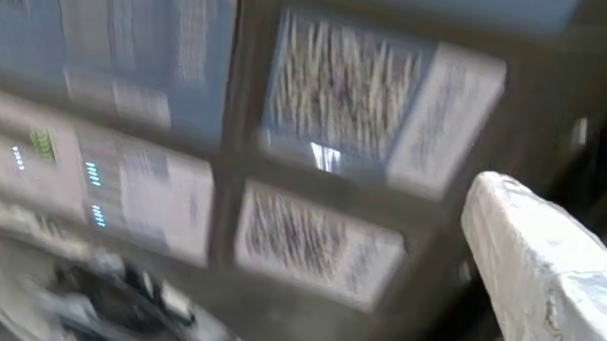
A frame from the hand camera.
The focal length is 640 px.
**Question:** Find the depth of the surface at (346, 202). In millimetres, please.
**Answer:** 390 millimetres.

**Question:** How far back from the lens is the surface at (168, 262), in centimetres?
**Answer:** 50.0 centimetres.

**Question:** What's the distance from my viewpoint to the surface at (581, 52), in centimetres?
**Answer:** 28.9 centimetres.

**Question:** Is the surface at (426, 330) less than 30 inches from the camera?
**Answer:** Yes.

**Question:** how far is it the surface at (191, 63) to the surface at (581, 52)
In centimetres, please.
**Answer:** 17.1 centimetres.

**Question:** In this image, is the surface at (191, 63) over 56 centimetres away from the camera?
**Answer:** No.

